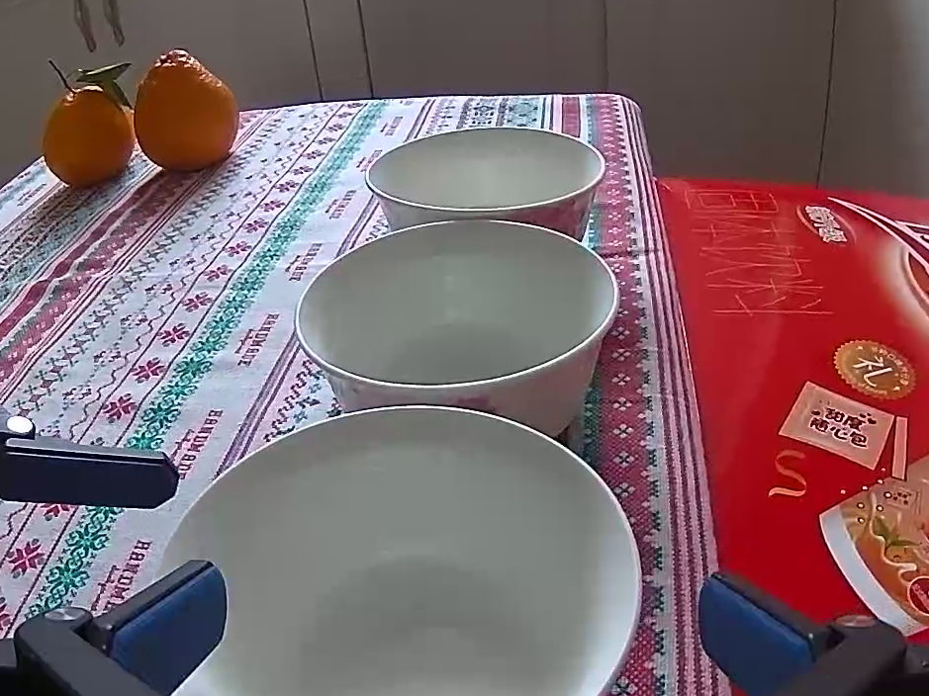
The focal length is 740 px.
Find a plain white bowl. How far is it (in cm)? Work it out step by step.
Location: (498, 172)
Opposite edges: (366, 175), (598, 184)
Apparent span = √((598 − 366)² + (184 − 175)²) = 232 px
True span ≈ 11.0 cm
Depth = focal length × true span ÷ apparent span = 740 × 11.0 ÷ 232 = 35.1 cm
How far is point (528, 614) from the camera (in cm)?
18.5
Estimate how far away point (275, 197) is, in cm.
45.8
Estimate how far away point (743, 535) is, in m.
0.239
